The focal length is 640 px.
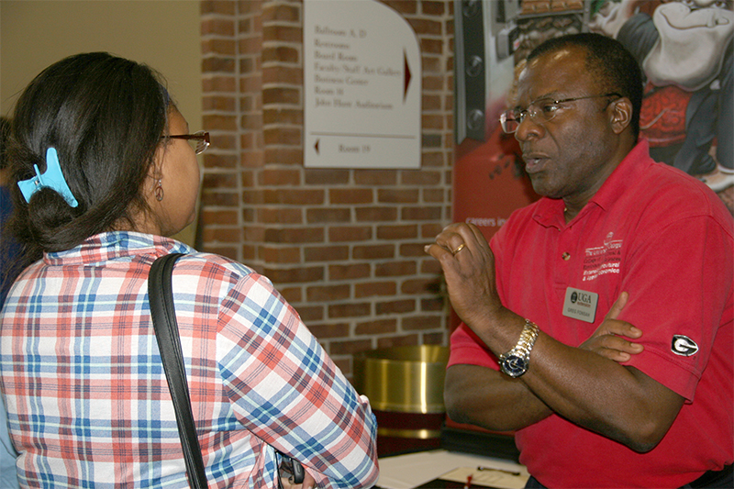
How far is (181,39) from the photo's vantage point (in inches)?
125

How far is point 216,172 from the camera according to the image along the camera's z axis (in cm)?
315

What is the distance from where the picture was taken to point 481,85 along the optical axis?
88.7 inches

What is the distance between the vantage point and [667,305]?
1.18 m

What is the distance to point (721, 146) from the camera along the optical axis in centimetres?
173

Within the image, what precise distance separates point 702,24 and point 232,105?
2.09m

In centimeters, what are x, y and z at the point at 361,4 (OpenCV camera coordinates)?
(-3, -112, 297)

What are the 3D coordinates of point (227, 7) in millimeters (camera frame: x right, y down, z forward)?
(-675, -1142, 3090)

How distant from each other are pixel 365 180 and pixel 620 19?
1.44 meters

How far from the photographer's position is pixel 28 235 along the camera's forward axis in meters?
0.97

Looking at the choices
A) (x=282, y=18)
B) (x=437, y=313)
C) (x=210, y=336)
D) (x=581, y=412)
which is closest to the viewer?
(x=210, y=336)

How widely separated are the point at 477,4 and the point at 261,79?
112 centimetres

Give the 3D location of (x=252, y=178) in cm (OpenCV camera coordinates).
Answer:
(-54, -31, 305)

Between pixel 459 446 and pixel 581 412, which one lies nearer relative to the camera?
pixel 581 412

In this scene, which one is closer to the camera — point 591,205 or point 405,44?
point 591,205

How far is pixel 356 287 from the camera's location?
122 inches

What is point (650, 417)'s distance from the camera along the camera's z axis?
1.15 meters

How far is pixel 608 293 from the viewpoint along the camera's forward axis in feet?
4.39

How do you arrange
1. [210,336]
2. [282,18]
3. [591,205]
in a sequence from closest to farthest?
1. [210,336]
2. [591,205]
3. [282,18]

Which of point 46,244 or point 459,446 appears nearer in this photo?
point 46,244

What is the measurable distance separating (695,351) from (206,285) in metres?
0.87

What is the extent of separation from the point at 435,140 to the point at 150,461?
2656 millimetres

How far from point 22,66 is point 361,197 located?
1672mm
